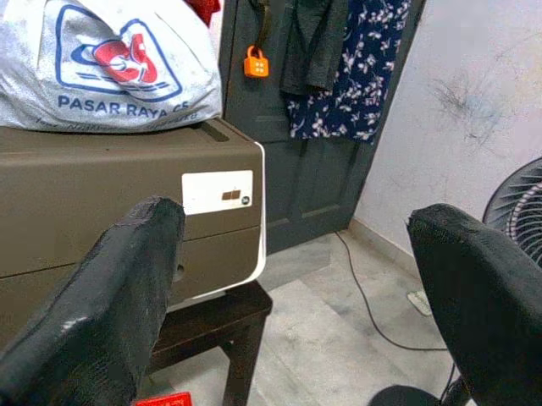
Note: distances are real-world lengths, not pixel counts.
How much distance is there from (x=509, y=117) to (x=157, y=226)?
1.354 metres

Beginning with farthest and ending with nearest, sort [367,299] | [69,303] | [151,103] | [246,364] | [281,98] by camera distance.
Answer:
[367,299], [281,98], [246,364], [151,103], [69,303]

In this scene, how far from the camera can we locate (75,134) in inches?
17.94

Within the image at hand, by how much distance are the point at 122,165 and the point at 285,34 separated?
767mm

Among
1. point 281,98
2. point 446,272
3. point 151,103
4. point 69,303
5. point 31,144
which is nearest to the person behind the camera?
point 69,303

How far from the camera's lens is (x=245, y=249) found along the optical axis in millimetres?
495

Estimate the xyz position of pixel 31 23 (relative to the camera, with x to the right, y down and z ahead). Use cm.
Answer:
(-27.5, -20.0, 39.9)

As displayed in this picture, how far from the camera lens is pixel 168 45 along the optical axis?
1.536 feet

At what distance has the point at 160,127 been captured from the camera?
504 mm

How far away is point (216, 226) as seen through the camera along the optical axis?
455mm

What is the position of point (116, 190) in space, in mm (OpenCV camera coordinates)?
(-169, -7, 376)

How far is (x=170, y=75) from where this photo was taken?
0.472 m

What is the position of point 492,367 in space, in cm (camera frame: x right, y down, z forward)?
(4.3, 3.3, 6.8)

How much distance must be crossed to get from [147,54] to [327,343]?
959 mm

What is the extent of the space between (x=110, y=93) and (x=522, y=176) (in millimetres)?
614

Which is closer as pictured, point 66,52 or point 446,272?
point 446,272

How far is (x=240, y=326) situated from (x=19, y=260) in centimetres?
36.3

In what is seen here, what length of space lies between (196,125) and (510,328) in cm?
53.5

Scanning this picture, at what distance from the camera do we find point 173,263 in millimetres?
93

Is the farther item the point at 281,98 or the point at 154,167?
the point at 281,98

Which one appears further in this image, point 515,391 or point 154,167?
point 154,167

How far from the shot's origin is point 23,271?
13.42 inches

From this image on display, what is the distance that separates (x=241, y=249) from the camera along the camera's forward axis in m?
0.491
